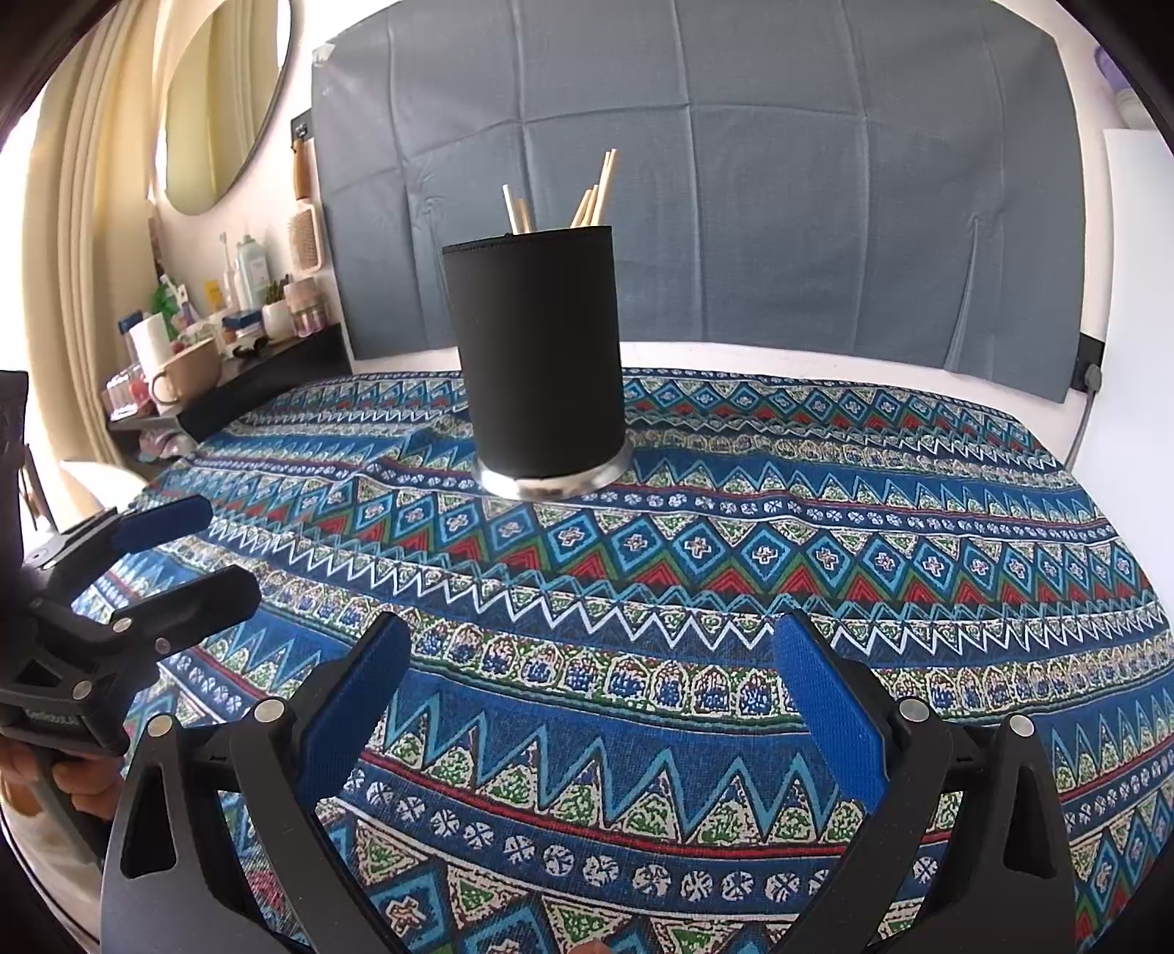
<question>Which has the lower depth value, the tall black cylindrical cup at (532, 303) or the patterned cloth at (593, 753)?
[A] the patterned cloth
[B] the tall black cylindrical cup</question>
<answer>A</answer>
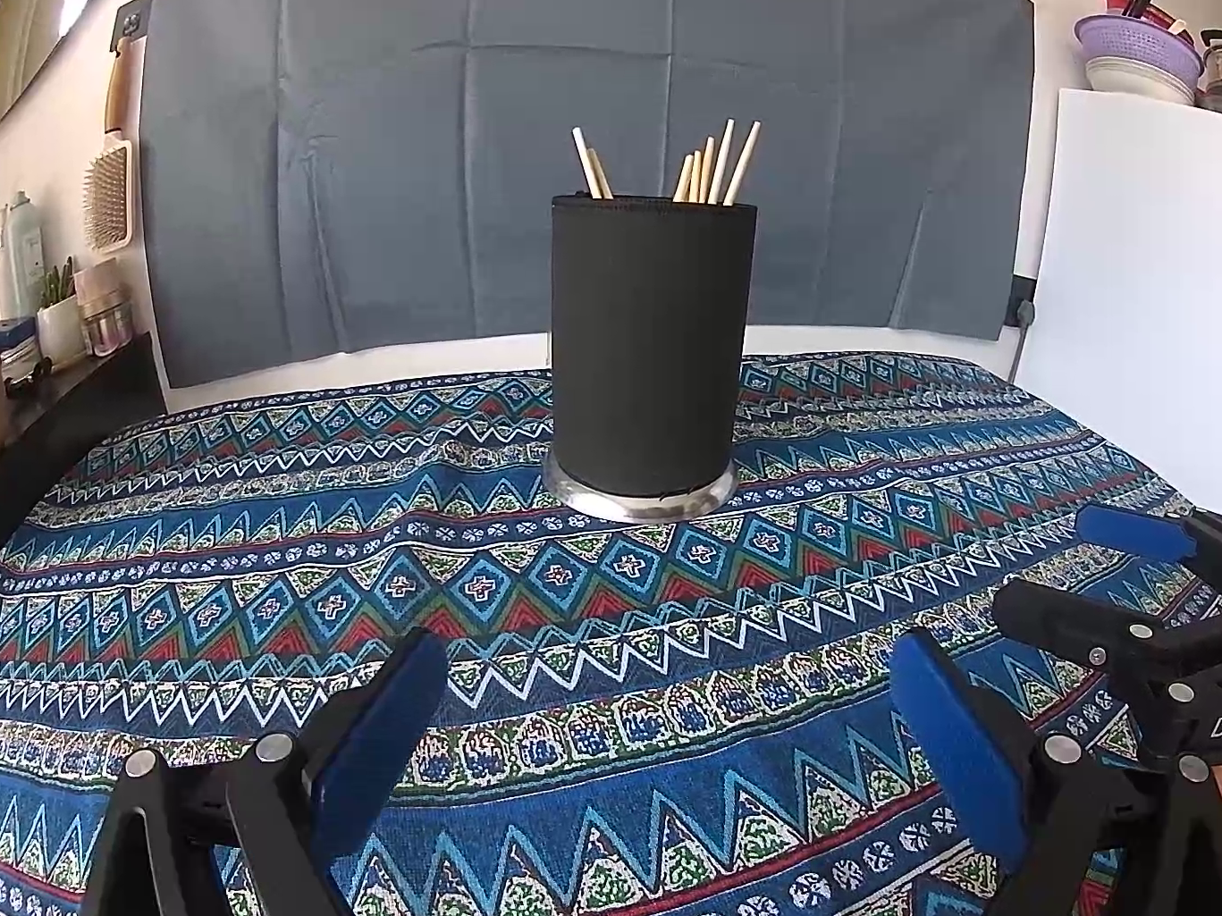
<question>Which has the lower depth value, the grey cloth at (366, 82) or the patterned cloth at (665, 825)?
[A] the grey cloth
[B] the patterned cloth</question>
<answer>B</answer>
